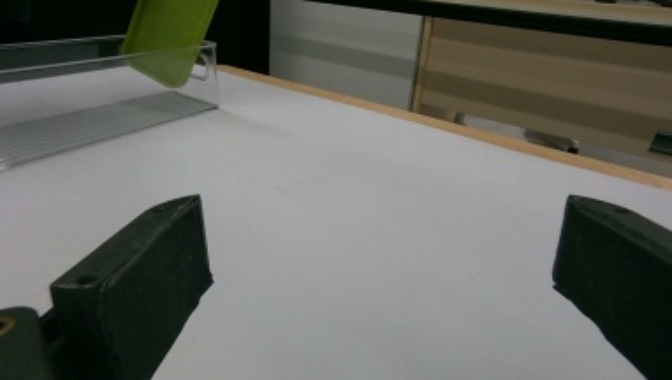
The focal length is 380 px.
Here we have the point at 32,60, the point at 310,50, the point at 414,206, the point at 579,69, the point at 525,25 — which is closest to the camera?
the point at 414,206

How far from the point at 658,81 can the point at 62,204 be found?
4.748 feet

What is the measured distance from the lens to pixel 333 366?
0.172m

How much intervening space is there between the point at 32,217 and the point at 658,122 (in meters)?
1.496

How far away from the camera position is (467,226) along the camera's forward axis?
27.1cm

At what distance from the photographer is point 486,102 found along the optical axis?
4.613 ft

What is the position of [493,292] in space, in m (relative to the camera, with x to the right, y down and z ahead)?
(0.090, 0.058, 0.215)

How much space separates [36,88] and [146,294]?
1.114ft

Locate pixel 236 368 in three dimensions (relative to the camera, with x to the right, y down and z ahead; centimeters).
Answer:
(-4.4, 7.9, 17.0)

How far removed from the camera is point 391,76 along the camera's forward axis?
153.9 centimetres

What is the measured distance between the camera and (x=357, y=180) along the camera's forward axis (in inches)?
12.70

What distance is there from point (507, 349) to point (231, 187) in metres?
0.220

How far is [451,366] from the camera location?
17.4 centimetres

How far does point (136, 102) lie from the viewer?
0.379 meters

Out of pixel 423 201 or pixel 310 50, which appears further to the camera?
pixel 310 50

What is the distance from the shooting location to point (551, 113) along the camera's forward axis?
4.260 feet

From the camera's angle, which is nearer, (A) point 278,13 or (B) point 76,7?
(B) point 76,7

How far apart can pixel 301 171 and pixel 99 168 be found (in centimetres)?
16.7

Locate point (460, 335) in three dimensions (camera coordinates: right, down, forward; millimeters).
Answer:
(62, 72, 189)

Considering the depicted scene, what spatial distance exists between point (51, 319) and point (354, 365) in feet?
0.453

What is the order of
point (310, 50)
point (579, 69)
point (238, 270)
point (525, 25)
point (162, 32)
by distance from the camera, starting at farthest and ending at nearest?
point (310, 50) → point (579, 69) → point (525, 25) → point (162, 32) → point (238, 270)

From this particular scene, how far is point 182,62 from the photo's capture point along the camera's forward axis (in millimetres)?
399

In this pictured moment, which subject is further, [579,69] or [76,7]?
[579,69]
